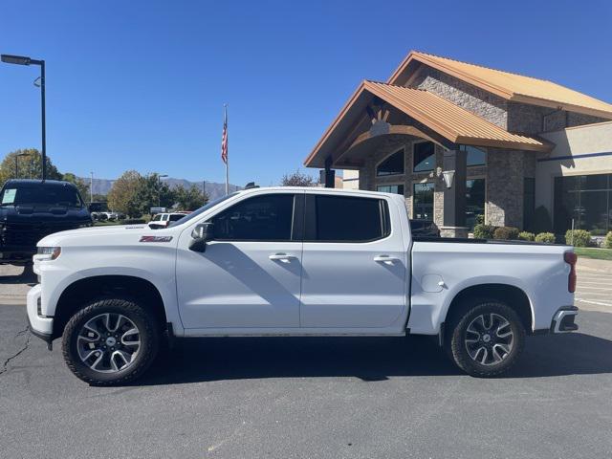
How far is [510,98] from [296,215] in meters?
16.5

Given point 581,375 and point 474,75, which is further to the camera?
point 474,75

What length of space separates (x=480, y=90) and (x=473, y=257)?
18.3 m

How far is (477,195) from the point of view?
21.3 metres

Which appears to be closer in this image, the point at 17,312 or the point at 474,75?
the point at 17,312

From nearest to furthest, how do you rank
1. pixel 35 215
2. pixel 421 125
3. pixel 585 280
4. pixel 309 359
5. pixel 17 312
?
pixel 309 359
pixel 17 312
pixel 35 215
pixel 585 280
pixel 421 125

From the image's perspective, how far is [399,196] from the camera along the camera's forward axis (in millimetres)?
5340

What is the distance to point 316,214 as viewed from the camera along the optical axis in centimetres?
507

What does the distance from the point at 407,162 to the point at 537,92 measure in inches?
249

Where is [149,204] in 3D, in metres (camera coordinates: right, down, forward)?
(-17.30, -2.80, 55.53)

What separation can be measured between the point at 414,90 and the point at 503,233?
24.6 feet

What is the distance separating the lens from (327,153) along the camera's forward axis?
76.4 feet

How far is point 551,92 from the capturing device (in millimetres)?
23594

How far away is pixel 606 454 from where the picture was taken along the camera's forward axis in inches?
142

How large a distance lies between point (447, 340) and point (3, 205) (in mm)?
10176

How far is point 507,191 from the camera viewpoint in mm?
19984

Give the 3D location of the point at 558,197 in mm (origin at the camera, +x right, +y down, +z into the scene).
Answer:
(10230, -1296, 20297)

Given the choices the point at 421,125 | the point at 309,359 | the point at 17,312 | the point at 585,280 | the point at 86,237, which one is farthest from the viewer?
the point at 421,125

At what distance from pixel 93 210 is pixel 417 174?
51.2ft

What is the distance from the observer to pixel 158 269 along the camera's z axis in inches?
185

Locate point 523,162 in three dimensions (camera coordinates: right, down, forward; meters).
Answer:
(8.77, -2.72, 20.23)

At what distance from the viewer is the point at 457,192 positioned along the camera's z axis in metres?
17.3

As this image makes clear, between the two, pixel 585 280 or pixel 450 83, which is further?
pixel 450 83
